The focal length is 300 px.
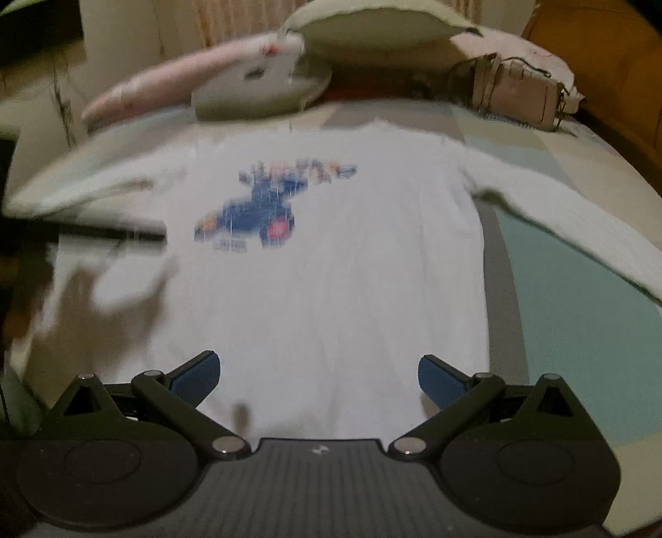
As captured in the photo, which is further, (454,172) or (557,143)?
(557,143)

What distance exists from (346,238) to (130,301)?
0.196 meters

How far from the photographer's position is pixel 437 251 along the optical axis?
23.3 centimetres

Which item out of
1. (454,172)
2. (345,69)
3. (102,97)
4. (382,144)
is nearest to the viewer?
(454,172)

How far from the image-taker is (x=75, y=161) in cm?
71.0

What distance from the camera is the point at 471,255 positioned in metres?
0.225

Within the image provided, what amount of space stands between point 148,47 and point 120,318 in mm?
2774

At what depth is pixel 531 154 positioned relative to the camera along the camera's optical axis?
381 mm

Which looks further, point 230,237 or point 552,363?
point 230,237

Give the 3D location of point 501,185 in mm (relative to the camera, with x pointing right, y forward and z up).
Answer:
(197, 279, 107)

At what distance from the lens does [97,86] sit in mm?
1373

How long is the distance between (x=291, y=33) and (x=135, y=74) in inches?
83.89

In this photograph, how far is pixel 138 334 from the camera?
20.5 cm

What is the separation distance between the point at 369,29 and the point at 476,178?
0.492 metres

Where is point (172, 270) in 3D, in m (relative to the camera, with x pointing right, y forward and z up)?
(-0.132, 0.253, 0.012)

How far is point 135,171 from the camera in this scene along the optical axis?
445 mm

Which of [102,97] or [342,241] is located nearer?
[342,241]

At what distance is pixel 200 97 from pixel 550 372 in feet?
2.549

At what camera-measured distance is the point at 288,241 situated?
0.858 ft

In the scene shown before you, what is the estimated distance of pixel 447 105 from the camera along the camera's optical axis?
0.562 meters

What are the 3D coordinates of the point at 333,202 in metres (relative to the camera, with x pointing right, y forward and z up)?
(0.014, 0.297, 0.080)

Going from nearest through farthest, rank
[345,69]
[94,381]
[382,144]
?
[94,381] → [382,144] → [345,69]

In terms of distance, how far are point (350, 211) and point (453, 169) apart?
14.8cm
